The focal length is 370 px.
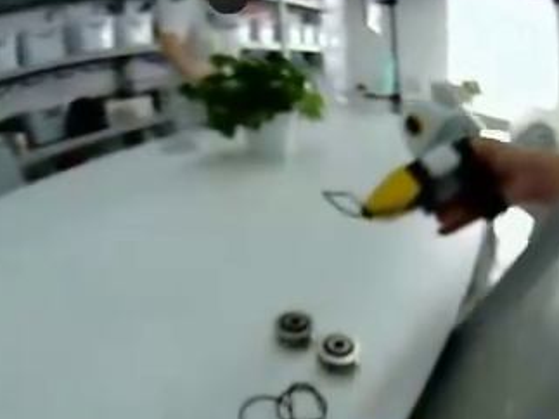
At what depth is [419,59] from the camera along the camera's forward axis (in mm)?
4845

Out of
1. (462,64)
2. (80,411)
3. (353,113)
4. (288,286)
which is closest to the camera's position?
(80,411)

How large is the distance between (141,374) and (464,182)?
1.177ft

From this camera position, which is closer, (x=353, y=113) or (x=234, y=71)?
(x=234, y=71)

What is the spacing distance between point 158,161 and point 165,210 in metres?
0.42

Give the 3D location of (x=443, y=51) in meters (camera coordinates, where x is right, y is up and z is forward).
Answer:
(2.404, 2.345, 4.592)

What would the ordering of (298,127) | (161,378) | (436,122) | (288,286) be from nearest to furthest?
1. (161,378)
2. (436,122)
3. (288,286)
4. (298,127)

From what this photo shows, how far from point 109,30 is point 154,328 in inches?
93.47

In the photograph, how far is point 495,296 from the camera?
337 millimetres

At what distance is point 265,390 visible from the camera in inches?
11.55

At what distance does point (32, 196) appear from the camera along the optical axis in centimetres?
86.6

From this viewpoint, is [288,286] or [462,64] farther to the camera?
[462,64]

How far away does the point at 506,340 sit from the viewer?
28.4 cm

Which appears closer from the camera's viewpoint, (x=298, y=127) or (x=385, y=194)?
(x=385, y=194)

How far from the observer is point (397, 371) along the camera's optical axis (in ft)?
1.03

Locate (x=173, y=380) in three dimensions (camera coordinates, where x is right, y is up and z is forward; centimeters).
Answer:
(-9.5, -15.5, 30.0)

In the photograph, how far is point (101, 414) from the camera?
255 millimetres

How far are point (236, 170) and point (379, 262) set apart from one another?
51.6cm

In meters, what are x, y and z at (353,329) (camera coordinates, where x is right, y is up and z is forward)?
(0.082, -0.124, 0.370)

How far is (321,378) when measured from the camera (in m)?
0.31

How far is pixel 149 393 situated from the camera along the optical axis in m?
0.28

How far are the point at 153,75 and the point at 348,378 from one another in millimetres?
3185

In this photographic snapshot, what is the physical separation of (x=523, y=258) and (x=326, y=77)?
449.4cm
